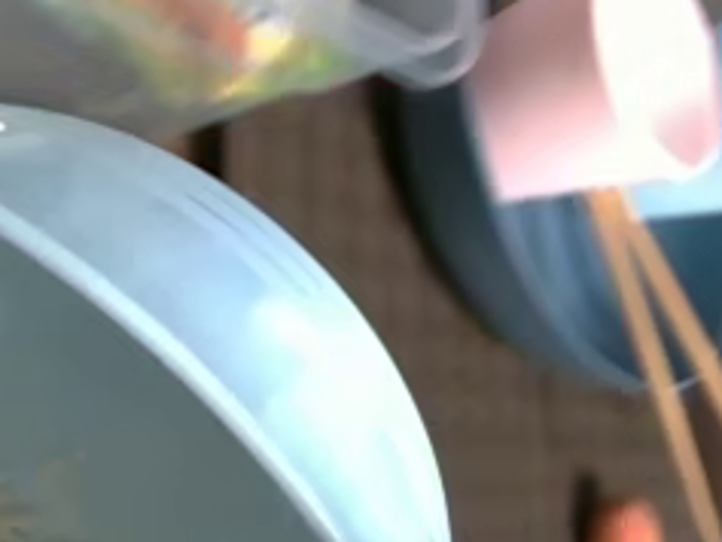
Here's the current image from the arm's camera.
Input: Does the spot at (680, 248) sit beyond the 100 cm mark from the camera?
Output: no
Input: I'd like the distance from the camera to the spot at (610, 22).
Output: 30.5 cm
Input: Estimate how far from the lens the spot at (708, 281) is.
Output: 41.4 cm
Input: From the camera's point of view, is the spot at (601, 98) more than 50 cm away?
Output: no
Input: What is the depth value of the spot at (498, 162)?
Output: 32.5 cm
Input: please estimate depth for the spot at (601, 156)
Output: 30.1 cm
